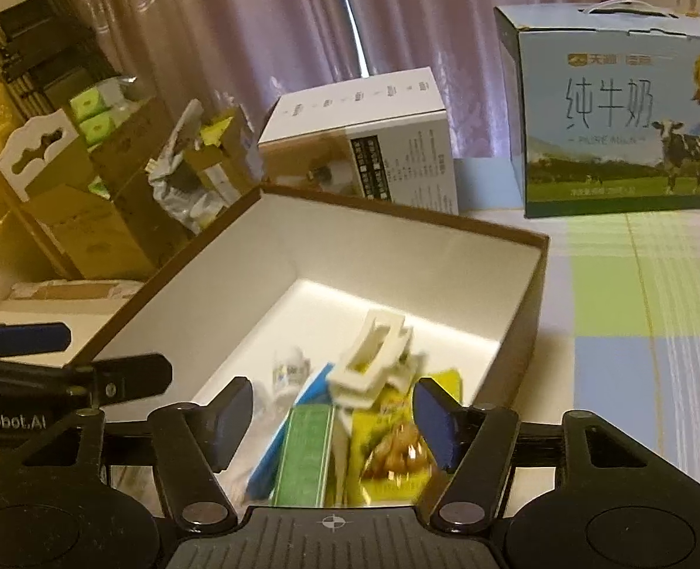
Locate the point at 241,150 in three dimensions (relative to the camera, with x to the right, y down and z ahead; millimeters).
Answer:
(-243, -304, 943)

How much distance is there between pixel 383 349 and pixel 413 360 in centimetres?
3.3

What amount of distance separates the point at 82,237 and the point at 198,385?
81.9 centimetres

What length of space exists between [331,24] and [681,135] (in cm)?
110.4

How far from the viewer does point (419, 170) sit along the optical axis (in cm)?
39.8

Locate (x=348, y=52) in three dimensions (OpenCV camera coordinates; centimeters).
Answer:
(0.2, -69.8, 119.6)

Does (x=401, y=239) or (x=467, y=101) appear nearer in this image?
(x=401, y=239)

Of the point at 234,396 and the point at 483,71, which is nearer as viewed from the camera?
the point at 234,396

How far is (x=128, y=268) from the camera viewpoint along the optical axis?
39.58 inches

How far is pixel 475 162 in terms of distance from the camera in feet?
1.700

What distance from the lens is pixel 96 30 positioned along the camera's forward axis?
130.7 cm

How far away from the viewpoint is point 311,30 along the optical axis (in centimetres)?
120.3

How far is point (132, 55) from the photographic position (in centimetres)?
135.8

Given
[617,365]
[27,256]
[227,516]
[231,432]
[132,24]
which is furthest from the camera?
[132,24]

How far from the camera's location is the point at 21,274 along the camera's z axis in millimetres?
1195

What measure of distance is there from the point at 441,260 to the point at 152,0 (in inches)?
59.20

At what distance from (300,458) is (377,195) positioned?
0.265 metres

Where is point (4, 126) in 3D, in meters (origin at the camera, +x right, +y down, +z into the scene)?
(-0.999, -0.461, 0.924)

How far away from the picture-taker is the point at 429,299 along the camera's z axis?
0.341 m

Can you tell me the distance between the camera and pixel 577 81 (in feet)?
1.021

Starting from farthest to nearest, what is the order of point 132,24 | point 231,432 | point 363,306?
point 132,24 → point 363,306 → point 231,432

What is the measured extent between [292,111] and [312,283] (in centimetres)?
18.0

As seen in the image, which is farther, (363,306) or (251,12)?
(251,12)
